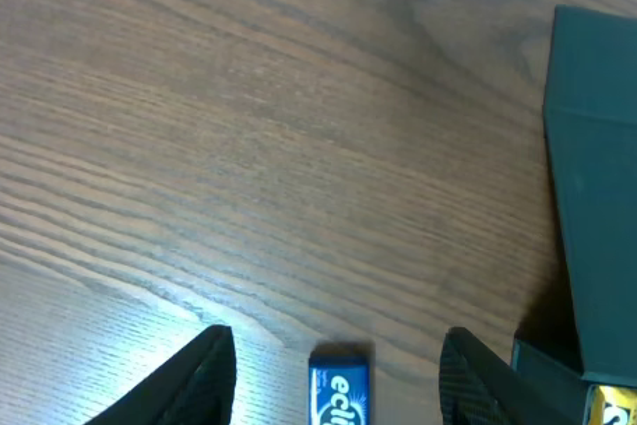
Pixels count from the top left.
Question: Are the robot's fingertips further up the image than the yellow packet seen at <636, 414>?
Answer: yes

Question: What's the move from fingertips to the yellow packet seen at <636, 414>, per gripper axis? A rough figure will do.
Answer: right by 0.17 metres / down by 0.15 metres / forward by 0.10 metres

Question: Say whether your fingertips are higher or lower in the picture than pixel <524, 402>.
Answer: higher

